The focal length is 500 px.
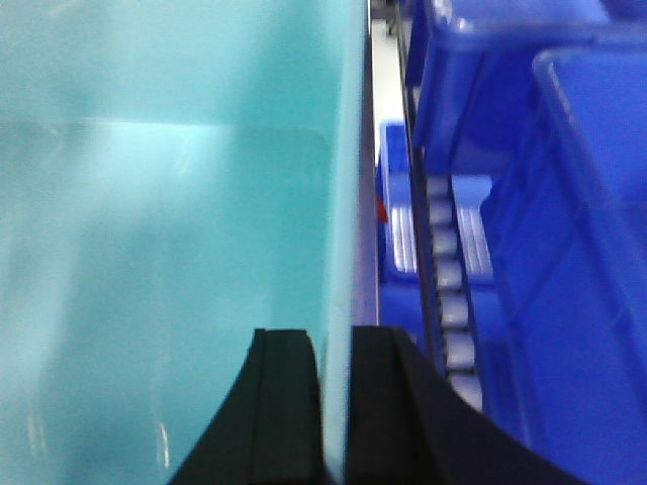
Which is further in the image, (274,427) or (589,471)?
(589,471)

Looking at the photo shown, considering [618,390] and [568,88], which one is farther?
[568,88]

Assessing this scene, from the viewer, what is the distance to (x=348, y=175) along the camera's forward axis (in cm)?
15.4

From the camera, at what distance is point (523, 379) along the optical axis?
1.243 feet

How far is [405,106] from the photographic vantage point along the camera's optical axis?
602 mm

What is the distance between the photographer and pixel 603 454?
0.896 ft

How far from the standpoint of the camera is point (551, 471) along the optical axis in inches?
2.68

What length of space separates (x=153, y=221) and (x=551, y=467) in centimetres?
17.8

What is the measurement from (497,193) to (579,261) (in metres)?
0.169

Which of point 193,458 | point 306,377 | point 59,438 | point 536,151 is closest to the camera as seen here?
point 193,458

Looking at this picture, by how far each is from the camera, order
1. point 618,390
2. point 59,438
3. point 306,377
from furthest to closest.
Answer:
1. point 618,390
2. point 59,438
3. point 306,377

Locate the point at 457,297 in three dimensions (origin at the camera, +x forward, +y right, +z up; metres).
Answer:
(0.445, 0.118, -0.061)

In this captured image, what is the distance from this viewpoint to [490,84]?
0.415m

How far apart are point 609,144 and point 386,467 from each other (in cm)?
40.6

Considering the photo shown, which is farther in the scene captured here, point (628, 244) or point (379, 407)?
point (628, 244)

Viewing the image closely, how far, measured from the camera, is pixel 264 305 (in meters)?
0.205

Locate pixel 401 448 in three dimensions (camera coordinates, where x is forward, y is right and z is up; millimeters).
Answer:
(83, 13, -36)

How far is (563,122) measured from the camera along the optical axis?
312 millimetres

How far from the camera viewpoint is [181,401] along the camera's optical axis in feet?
0.643

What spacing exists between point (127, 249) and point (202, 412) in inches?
2.84

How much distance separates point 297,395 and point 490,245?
1.310ft

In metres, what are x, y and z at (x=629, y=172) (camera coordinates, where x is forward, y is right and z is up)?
(0.429, 0.259, 0.048)

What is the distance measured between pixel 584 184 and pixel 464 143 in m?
0.202
